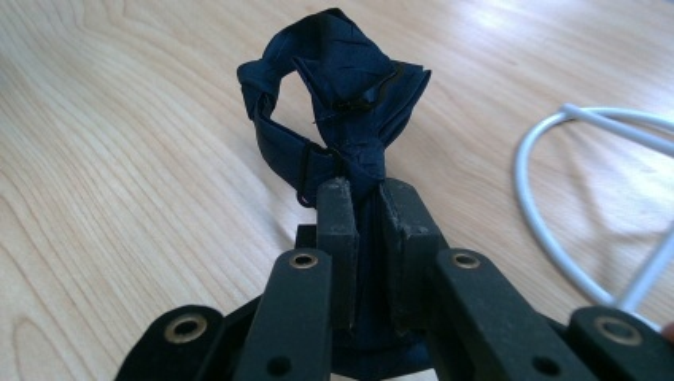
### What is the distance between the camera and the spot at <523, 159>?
About 17.0 centimetres

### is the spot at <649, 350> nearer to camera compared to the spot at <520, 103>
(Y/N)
Y

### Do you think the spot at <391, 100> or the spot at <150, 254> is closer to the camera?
The spot at <391, 100>

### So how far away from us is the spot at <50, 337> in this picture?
About 11.8 centimetres

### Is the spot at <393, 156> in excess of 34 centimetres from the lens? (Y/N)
N

